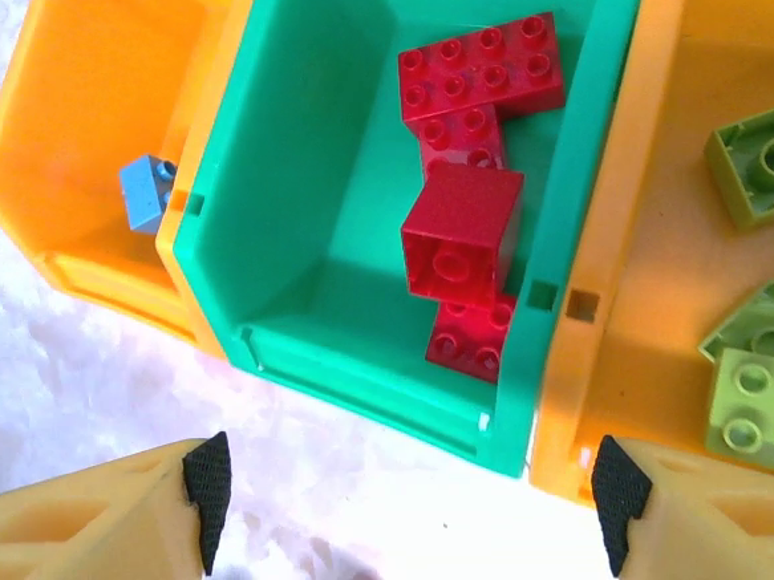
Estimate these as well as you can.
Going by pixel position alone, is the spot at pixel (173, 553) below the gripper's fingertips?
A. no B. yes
B. yes
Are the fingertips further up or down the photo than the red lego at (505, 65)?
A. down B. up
A. down
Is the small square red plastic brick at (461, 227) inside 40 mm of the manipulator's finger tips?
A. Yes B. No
B. No
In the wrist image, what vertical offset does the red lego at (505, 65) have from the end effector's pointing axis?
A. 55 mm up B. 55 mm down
A. 55 mm up
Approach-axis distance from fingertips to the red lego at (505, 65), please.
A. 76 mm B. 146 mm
B. 146 mm
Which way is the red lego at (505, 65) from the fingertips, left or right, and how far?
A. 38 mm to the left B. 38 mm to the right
B. 38 mm to the right
